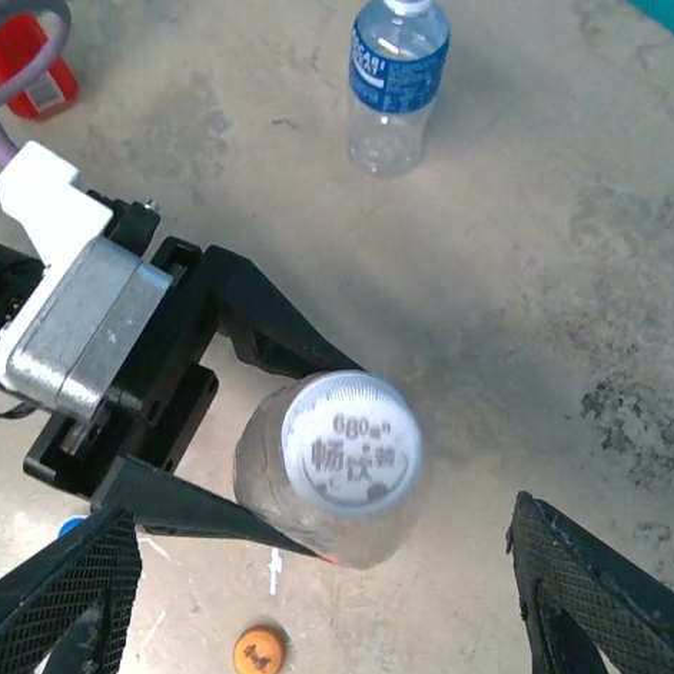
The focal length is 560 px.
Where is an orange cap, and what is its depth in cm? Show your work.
Location: (259, 654)
Edges: (232, 654), (285, 654)
Apparent size = 285 - 232 = 53 px
Actual size ~ 3.1 cm
Depth = focal length * actual size / apparent size = 560 * 3.1 / 53 = 32.8 cm
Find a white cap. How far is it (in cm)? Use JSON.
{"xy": [354, 445], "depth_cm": 11.8}
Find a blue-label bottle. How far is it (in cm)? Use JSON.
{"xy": [397, 79], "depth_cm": 36.0}
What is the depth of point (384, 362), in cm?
39.9
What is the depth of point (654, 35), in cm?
50.5
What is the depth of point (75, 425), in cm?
19.4
